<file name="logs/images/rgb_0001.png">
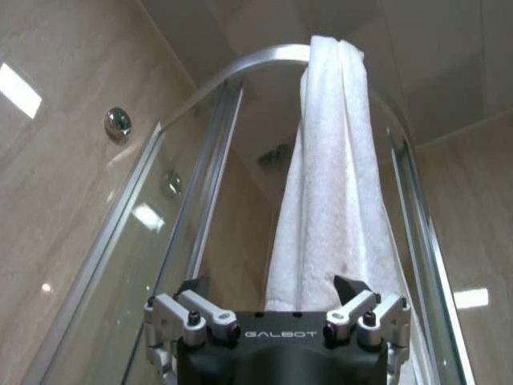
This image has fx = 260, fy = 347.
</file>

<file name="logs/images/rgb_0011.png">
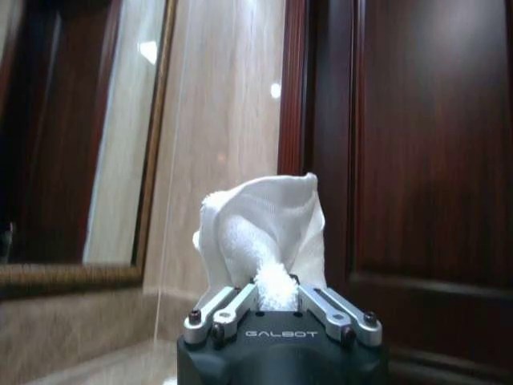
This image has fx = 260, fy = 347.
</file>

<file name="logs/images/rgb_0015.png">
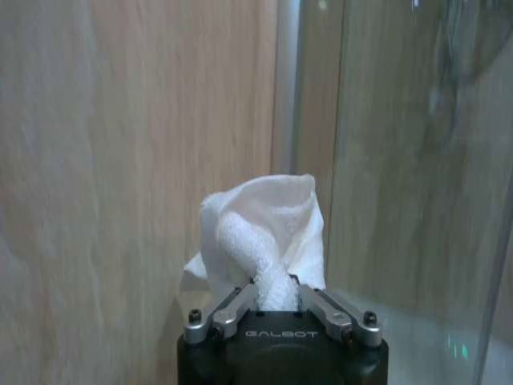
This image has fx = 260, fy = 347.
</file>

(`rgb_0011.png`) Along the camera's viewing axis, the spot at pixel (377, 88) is 0.805 metres out.
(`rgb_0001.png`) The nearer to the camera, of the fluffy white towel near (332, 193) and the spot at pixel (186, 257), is the fluffy white towel near (332, 193).
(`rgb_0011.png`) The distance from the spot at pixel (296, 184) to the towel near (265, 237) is 0.045 metres.
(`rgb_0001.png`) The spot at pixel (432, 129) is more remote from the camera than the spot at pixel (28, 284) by 0.593 metres.
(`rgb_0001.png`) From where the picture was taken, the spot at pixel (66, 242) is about 0.765 metres away.
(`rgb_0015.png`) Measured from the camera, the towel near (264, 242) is 0.196 metres away.
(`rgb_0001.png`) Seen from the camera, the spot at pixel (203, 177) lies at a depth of 0.675 metres.
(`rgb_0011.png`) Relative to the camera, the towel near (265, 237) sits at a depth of 0.210 metres.
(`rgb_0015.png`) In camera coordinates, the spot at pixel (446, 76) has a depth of 0.424 metres.
